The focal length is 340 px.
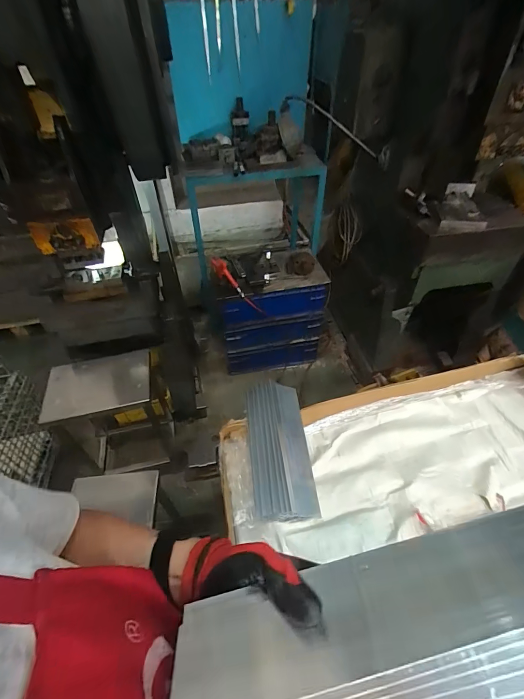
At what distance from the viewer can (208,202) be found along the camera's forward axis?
2255 mm

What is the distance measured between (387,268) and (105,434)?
135.9 cm

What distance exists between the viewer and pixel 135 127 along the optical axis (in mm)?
1097

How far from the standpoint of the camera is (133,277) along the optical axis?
3.726 feet

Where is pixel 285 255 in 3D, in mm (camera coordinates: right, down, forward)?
(109, -433, 1561)

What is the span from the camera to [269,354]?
1722mm

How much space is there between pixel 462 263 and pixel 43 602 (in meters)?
1.377

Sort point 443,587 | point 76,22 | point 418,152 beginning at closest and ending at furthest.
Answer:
point 443,587 < point 76,22 < point 418,152

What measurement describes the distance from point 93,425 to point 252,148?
1296 millimetres

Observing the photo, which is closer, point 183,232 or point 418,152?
point 418,152

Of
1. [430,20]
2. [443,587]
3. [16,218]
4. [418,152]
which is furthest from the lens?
[418,152]

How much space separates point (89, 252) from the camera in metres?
1.014

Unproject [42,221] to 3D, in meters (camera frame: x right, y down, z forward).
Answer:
(-0.588, -0.344, 0.903)

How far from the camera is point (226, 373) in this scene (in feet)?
5.686

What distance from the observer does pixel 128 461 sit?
1.441m

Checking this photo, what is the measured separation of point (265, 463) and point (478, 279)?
1061 mm

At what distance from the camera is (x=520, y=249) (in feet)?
3.798

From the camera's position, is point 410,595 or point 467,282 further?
point 467,282

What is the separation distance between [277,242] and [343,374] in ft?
3.911

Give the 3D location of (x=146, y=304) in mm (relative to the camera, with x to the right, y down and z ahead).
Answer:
(-391, -152, 1143)

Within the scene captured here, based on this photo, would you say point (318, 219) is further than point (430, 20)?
Yes

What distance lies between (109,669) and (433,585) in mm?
213

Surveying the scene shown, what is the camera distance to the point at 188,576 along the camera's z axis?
0.989 ft
